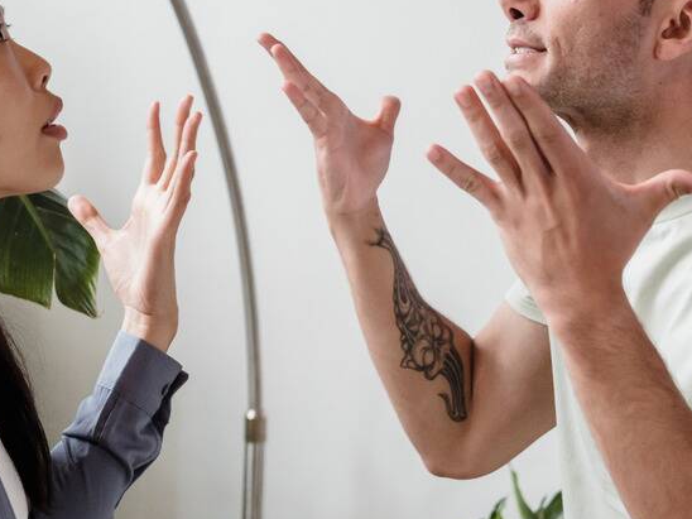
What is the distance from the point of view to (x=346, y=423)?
3.00 m

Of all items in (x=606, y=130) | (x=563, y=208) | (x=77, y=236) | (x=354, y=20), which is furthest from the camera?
(x=354, y=20)

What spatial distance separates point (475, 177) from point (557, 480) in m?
1.62

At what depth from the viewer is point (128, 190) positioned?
3.12 metres

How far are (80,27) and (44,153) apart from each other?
1.80m

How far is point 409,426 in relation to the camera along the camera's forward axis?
5.82 feet

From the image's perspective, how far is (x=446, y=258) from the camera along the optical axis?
9.32ft

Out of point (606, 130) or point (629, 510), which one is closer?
point (629, 510)

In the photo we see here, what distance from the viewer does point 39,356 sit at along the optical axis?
3.21 m

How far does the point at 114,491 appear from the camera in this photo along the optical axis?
1.48 m

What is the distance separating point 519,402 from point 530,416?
3cm

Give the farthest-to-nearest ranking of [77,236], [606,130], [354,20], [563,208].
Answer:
[354,20], [77,236], [606,130], [563,208]

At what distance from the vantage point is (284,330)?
9.94 feet

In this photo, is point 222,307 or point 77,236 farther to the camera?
point 222,307

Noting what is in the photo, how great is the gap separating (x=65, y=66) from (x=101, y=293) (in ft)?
1.70

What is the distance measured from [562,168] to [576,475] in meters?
0.53

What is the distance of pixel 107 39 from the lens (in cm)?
309

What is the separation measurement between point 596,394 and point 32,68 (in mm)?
623

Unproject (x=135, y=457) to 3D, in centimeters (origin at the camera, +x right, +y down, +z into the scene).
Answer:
(-22, 20, 149)

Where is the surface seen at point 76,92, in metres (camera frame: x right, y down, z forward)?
(-0.59, -0.36, 3.12)

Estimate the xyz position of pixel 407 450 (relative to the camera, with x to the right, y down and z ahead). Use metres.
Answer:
(0.12, 0.39, 2.94)

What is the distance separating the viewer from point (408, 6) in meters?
2.81

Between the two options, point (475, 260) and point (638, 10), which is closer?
point (638, 10)
